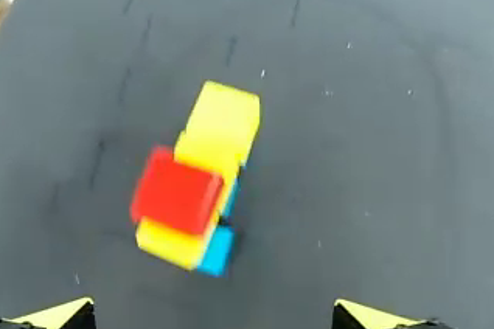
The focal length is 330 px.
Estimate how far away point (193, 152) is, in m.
0.162
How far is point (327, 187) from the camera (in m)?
0.237
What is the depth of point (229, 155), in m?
0.160
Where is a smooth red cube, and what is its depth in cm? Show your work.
Location: (177, 194)
Endpoints: (140, 180), (213, 208)
Size in the image = √((213 − 140)² + (208 − 180)²) = 78 px
True size ≈ 3.1 cm
Distance from the camera = focal length × true size ÷ size in the image = 330 × 3.1 ÷ 78 = 13.1 cm
